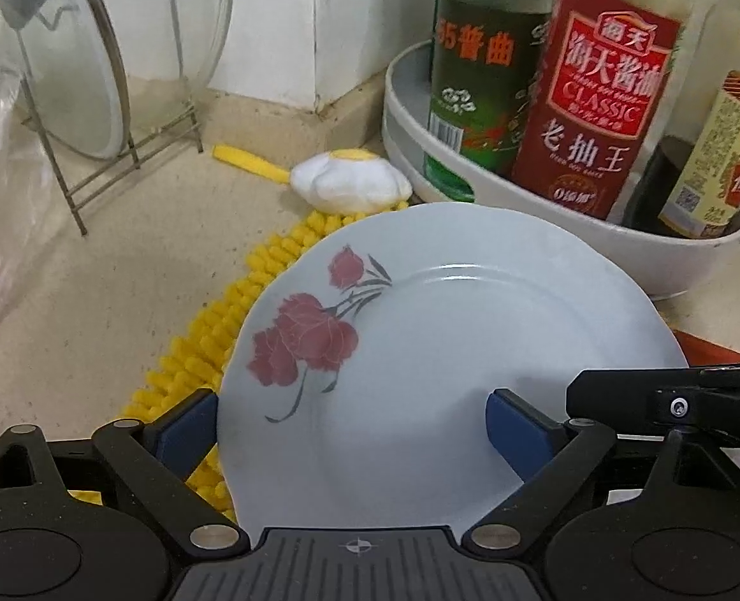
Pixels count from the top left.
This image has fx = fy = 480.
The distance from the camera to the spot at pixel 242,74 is 304 mm.
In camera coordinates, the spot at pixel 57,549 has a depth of 49 mm.
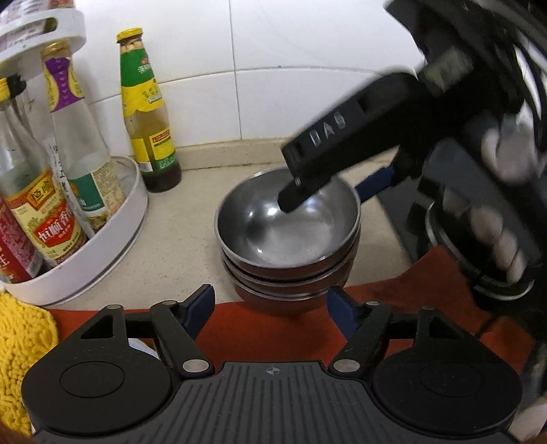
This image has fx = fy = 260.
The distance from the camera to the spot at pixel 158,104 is 302 mm.
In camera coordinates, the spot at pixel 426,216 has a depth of 307 mm.
